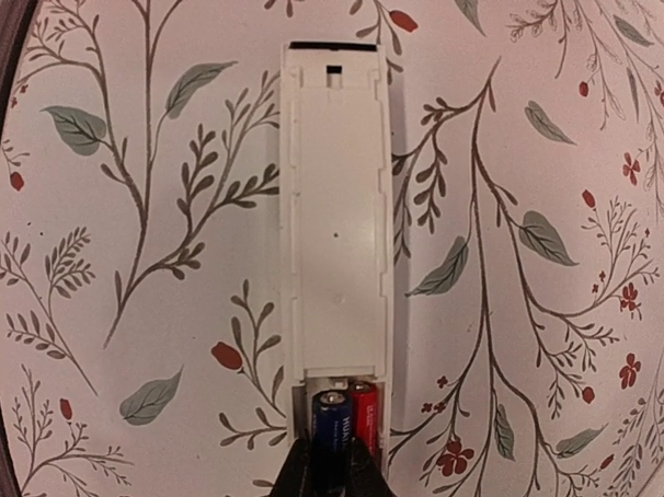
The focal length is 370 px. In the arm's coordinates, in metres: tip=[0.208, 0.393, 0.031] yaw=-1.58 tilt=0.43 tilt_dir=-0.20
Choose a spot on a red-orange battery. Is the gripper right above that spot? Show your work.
Red-orange battery: pixel (364, 393)
Going straight down, the gripper lands at: (328, 451)
Offset right in the image ≈ 0.010 m
Offset up in the image ≈ 0.017 m
Image right, in the arm's axes = (cos(yaw), sin(yaw)) = (cos(-1.58), sin(-1.58)) = (-0.009, -1.000)
Image up, in the arm's axes = (-sin(yaw), cos(yaw)) = (1.000, -0.009)
Move = offset right × image right + offset up × image up = 0.010 × (-0.009, -1.000) + 0.017 × (1.000, -0.009) = (0.017, -0.010) m
New position = tip + move = (0.208, 0.393) + (0.017, -0.010) = (0.225, 0.383) m
Length of the move = √(0.017² + (-0.010)²) = 0.01972 m
Lined up (within 0.02 m)? 0.01972 < 0.02, so yes
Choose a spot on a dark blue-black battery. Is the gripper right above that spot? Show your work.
Dark blue-black battery: pixel (330, 404)
Going straight down, the gripper lands at: (328, 451)
Offset right in the image ≈ 0.001 m
Offset up in the image ≈ 0.016 m
Image right, in the arm's axes = (cos(yaw), sin(yaw)) = (cos(-1.58), sin(-1.58)) = (-0.009, -1.000)
Image up, in the arm's axes = (-sin(yaw), cos(yaw)) = (1.000, -0.009)
Move = offset right × image right + offset up × image up = 0.001 × (-0.009, -1.000) + 0.016 × (1.000, -0.009) = (0.016, -0.001) m
New position = tip + move = (0.208, 0.393) + (0.016, -0.001) = (0.224, 0.392) m
Length of the move = √(0.016² + (-0.001)²) = 0.016 m
Lined up (within 0.02 m)? 0.016 < 0.02, so yes
